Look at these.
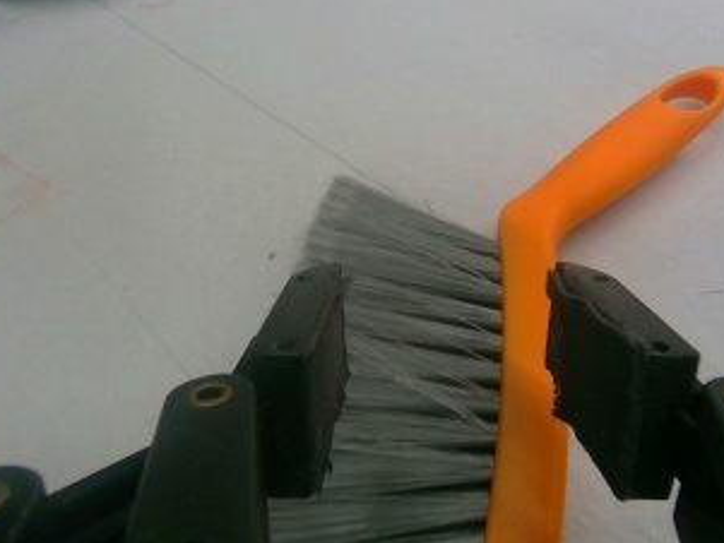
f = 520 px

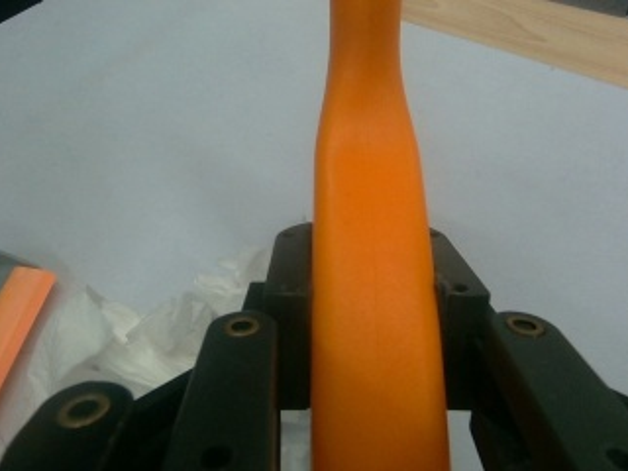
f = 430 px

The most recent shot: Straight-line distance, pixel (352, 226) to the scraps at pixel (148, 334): 0.076 metres.
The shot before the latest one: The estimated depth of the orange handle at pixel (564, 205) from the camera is 0.167 metres.
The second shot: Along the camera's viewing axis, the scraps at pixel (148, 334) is 0.125 metres out.
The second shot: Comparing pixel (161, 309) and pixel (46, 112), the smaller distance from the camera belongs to pixel (161, 309).
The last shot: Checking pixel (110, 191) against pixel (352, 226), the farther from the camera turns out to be pixel (110, 191).
